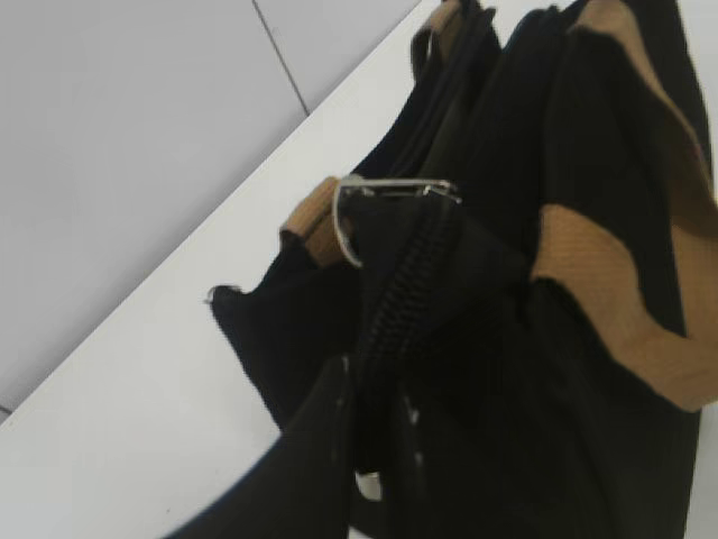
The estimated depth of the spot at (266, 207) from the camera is 0.569 m.
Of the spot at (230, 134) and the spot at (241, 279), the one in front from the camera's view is the spot at (241, 279).
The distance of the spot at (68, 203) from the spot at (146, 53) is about 0.154 m.
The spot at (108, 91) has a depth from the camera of 0.495 m.
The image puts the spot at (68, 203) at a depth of 0.501 m.
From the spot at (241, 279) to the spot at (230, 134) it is 0.189 m.
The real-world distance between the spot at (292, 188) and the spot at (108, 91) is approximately 0.188 m.
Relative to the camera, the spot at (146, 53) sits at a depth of 0.511 m.
